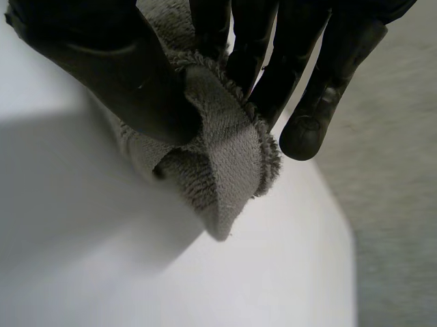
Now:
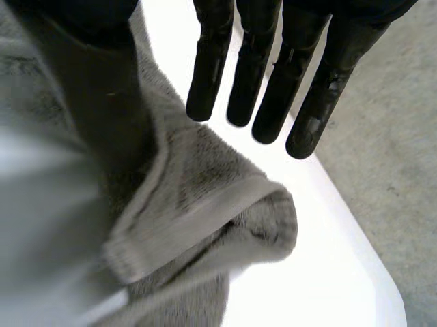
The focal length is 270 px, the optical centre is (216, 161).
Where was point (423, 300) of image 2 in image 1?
[370, 235]
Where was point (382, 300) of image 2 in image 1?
[331, 233]
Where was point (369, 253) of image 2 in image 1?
[322, 191]
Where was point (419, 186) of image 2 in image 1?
[375, 122]
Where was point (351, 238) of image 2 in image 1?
[304, 174]
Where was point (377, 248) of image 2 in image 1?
[332, 189]
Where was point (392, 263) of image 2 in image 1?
[345, 202]
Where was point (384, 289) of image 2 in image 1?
[334, 224]
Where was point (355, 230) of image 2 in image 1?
[310, 169]
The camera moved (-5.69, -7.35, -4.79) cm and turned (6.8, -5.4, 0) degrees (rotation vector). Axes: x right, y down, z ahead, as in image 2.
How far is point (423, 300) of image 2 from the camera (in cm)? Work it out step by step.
Match in image 1: (370, 235)
Lens distortion: small
Corrected for the turn = (370, 235) rotated by (-6.8, 5.4, 0) degrees = (413, 277)
Disparity in y = 277 - 300 = -23 px
Pixels from centre = 277 - 161 = 116 px
Depth = (focal length × move down - pixels from centre × move ahead) / disparity = (270 × (-7.35) - 116 × (-4.79)) / (-23) = (-1984.5 - (-555.64)) / (-23) = -1428.86 / (-23) = 62.1 cm
